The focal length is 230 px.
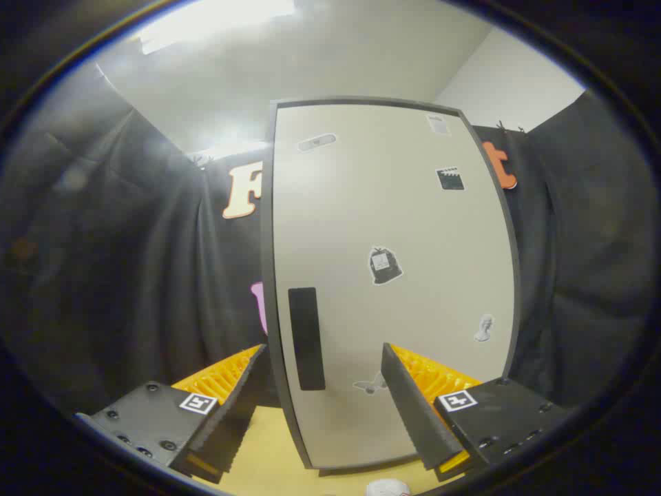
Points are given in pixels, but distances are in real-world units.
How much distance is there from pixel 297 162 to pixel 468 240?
243mm

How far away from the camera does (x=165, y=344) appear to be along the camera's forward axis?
581 mm

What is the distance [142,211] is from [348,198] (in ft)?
2.474

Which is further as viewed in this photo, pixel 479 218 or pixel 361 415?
pixel 479 218

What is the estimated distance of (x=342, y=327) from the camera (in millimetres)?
225

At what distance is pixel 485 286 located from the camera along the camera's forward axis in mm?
235

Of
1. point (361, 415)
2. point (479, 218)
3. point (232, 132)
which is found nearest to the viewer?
point (361, 415)

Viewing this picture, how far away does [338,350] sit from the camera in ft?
0.719

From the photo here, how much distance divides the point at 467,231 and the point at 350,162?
18.0 cm

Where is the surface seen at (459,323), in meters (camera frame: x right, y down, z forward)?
(0.156, 0.102, 0.226)

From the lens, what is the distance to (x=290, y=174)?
0.262 meters

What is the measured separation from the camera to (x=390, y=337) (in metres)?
0.222

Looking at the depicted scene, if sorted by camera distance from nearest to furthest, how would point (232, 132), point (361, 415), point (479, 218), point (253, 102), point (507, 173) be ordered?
point (361, 415)
point (479, 218)
point (507, 173)
point (253, 102)
point (232, 132)

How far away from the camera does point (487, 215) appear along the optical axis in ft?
0.841

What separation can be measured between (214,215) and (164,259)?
296mm

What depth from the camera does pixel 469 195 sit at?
10.29 inches

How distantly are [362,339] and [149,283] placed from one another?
763 mm

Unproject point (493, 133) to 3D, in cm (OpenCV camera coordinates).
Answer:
(77.3, -63.7, 72.3)

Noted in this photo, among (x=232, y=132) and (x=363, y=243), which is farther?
(x=232, y=132)

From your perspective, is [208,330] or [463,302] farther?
[208,330]

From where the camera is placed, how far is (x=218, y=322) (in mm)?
767

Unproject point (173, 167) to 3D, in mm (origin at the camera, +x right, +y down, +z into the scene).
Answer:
(-668, -405, 731)

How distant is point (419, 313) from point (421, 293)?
0.027 meters
